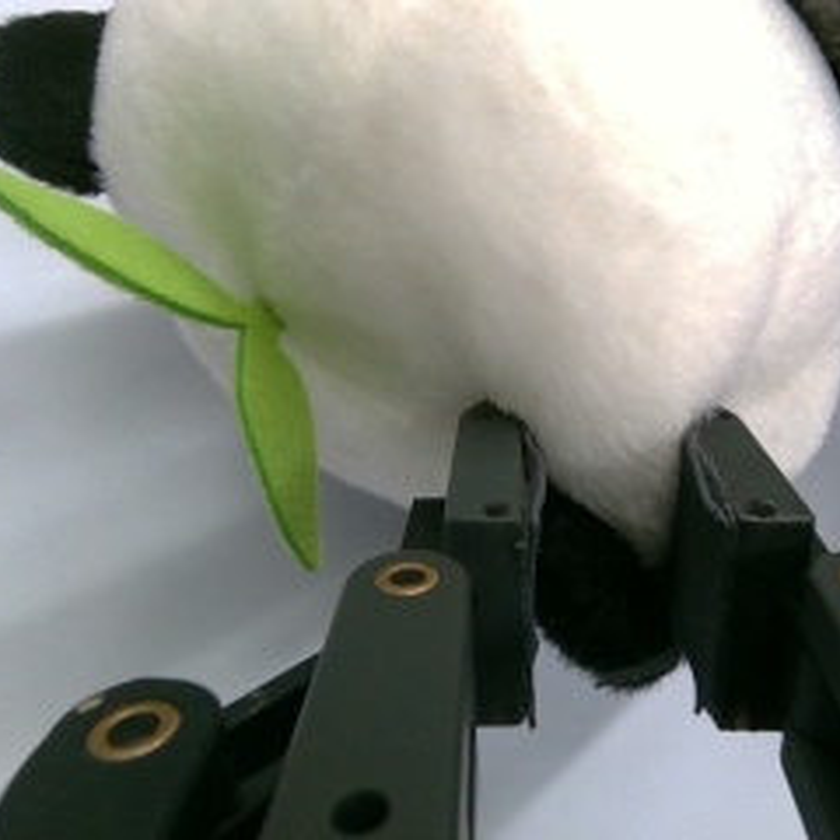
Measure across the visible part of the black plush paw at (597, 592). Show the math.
True span ≈ 1.6 cm
Opposite edges: (551, 643), (634, 553)
Span in the image = √((634 - 551)² + (643 - 553)²) = 122 px
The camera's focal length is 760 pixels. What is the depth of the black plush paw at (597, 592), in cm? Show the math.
Distance from the camera = focal length · true span / span in the image = 760 · 1.6 / 122 = 10.0 cm
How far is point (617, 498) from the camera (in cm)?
9.3
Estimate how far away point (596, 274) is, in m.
0.10
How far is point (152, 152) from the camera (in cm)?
9.3
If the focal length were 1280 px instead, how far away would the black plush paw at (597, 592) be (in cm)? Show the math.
Distance from the camera = focal length · true span / span in the image = 1280 · 1.6 / 122 = 16.8 cm
